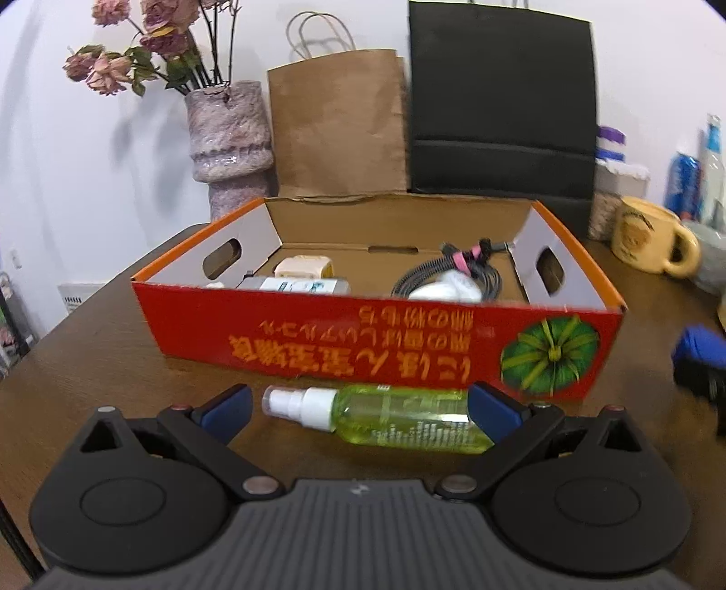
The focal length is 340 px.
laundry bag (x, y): Not visible
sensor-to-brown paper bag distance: 44 centimetres
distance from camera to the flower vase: 42 centimetres
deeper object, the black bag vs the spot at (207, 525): The black bag
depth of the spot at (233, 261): 34 centimetres
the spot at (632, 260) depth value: 33 centimetres
